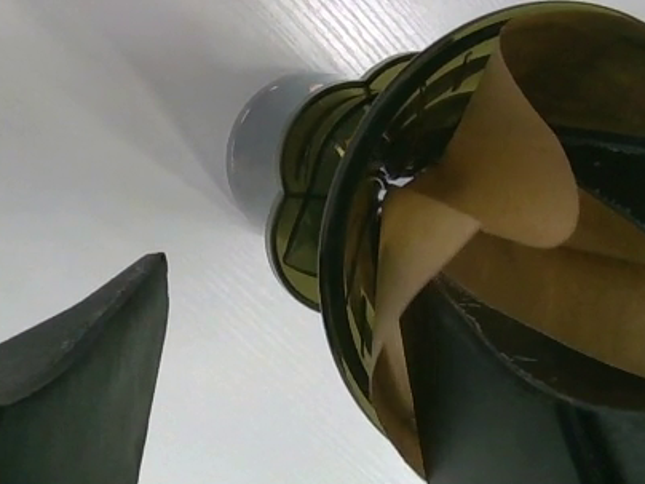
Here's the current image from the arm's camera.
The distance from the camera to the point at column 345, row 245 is 13.3 centimeters.
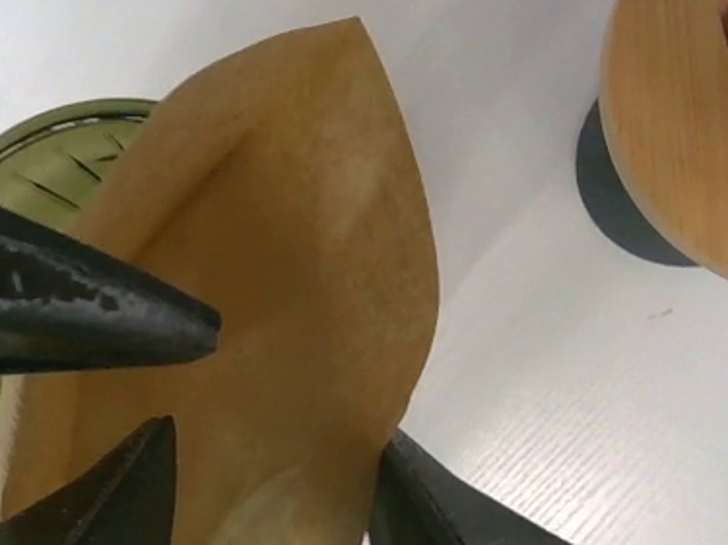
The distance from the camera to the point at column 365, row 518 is 13.5 centimeters.
